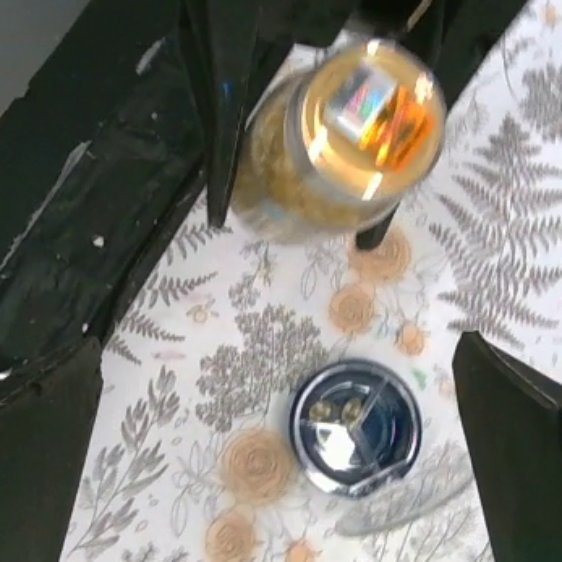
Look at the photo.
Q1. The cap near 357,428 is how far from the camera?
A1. 356 mm

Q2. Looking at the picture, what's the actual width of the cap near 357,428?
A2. 73 mm

